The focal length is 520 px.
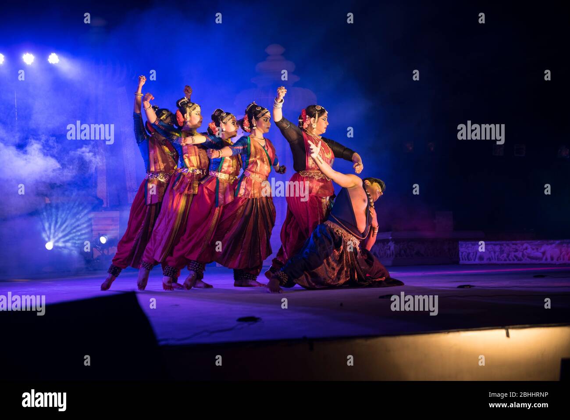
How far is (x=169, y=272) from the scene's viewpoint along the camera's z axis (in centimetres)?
488

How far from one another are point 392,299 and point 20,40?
8713 millimetres

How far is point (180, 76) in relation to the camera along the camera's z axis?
10.3m

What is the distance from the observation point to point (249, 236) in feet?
16.5

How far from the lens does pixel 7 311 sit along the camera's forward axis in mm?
3219

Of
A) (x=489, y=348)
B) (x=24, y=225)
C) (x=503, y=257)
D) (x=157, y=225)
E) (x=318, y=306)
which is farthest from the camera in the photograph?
(x=24, y=225)

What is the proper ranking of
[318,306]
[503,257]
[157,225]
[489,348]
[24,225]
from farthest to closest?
[24,225]
[503,257]
[157,225]
[318,306]
[489,348]

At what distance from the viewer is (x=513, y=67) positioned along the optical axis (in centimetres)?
1032

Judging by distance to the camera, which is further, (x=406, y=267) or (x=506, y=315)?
(x=406, y=267)

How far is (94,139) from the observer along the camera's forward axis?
1078 cm

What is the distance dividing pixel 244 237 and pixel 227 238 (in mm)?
167

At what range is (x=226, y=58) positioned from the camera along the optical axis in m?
10.2

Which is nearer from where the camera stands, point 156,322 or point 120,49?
point 156,322

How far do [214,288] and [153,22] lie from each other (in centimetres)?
676

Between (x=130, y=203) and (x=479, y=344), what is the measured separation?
9.57m

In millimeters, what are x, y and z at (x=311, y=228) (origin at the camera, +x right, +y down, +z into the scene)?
(247, 172, 4840)

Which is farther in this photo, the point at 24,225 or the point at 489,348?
the point at 24,225

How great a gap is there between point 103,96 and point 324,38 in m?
4.58

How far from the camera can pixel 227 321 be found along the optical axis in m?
2.48

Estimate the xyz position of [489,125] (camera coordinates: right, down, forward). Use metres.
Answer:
(4.12, -1.70, 10.48)

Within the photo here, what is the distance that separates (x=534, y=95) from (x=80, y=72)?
29.6ft

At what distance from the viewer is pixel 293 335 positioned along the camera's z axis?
2070 mm

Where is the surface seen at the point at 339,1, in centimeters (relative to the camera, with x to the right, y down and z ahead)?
(103, -395, 984)
